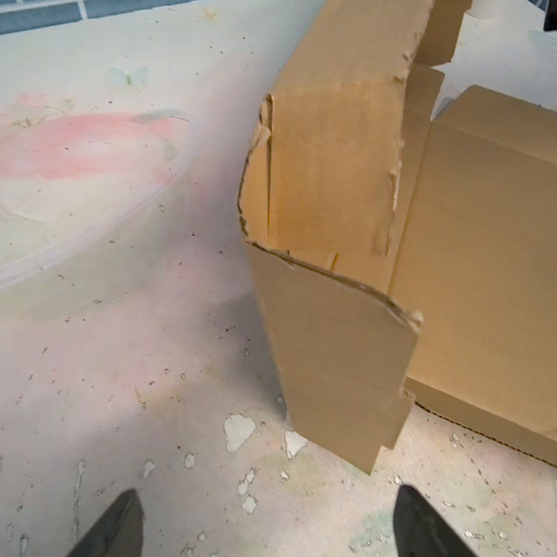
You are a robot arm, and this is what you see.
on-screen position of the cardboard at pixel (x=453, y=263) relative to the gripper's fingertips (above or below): Above
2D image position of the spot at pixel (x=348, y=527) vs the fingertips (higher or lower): Lower
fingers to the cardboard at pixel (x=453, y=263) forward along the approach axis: 19.0 cm
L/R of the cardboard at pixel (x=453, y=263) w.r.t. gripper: Right
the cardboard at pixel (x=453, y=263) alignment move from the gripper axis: Right: 14.0 cm and down: 2.7 cm
